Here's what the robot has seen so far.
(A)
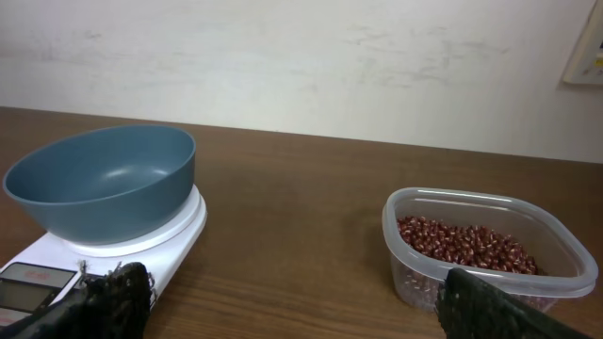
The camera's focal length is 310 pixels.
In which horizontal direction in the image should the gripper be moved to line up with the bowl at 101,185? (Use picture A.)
left

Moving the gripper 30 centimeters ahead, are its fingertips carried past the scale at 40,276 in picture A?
Yes

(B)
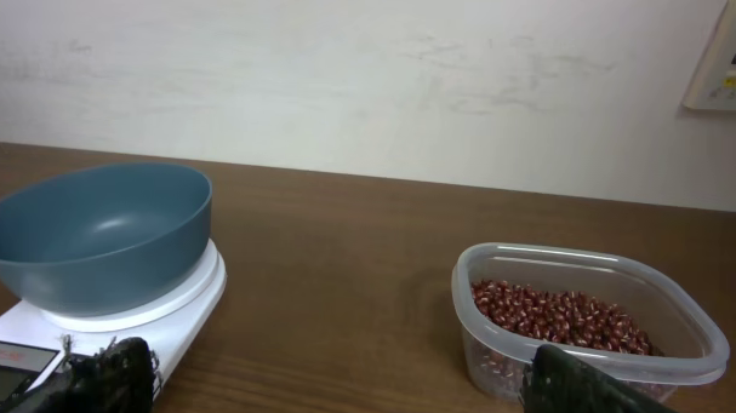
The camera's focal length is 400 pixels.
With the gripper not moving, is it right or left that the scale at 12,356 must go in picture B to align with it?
right

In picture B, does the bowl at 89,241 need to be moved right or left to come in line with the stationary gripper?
right

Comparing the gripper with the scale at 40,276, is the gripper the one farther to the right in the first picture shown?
Yes

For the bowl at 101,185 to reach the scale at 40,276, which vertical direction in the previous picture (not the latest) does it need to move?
down

